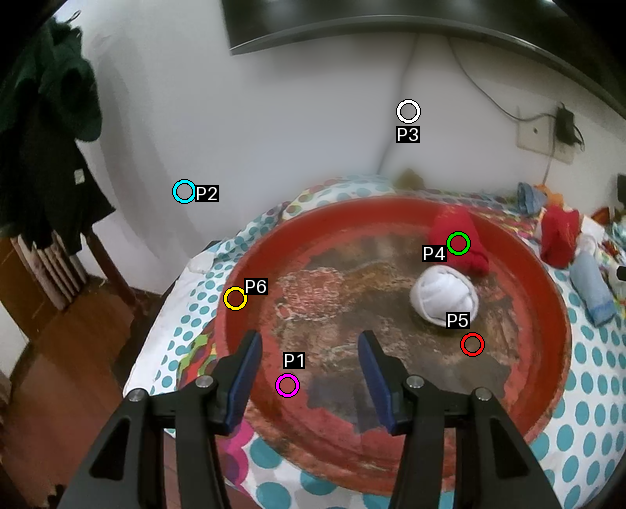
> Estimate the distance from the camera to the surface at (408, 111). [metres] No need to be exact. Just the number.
0.34
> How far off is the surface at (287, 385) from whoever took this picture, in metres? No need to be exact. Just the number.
0.17
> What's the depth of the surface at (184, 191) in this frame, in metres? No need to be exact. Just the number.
0.62
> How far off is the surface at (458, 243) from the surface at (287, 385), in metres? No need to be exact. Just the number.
0.21
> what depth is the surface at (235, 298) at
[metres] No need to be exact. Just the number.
0.21
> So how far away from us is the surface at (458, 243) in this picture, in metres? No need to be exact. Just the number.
0.21
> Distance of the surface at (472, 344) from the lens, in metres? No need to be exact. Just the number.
0.16
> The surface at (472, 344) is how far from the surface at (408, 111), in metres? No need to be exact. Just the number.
0.39
